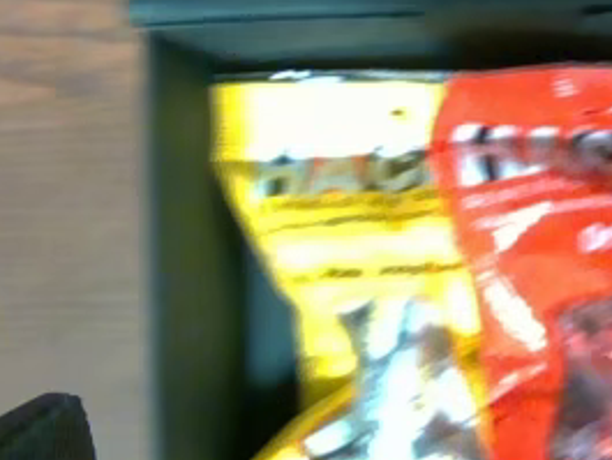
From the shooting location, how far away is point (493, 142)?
0.200 metres

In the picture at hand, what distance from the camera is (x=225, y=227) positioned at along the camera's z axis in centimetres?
26.1

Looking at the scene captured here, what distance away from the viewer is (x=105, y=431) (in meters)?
0.309

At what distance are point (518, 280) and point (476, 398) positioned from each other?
1.80 inches

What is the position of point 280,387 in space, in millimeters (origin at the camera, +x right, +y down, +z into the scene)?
(-8, 57, 283)

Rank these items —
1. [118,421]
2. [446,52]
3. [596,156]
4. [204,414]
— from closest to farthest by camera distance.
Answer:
[596,156] → [446,52] → [204,414] → [118,421]

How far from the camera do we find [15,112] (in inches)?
12.10

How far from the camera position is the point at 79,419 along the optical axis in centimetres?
10.3

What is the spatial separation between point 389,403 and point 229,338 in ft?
0.207

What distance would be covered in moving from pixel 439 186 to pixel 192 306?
8.4 centimetres

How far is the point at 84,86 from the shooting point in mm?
299

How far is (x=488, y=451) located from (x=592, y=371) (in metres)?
0.044

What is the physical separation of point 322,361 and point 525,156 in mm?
99

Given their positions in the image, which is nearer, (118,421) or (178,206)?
(178,206)

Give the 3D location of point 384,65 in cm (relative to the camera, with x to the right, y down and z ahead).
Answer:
(2.6, -5.3, 23.7)

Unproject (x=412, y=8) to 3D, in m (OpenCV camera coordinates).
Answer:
(0.027, -0.057, 0.186)

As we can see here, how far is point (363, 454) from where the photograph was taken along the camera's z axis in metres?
0.234

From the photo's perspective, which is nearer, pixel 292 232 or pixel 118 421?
pixel 292 232

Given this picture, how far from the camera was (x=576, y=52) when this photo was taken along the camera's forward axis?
0.213m

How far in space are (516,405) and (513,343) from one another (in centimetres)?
1.9

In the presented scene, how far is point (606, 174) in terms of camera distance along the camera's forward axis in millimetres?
195

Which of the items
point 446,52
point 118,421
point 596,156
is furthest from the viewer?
point 118,421
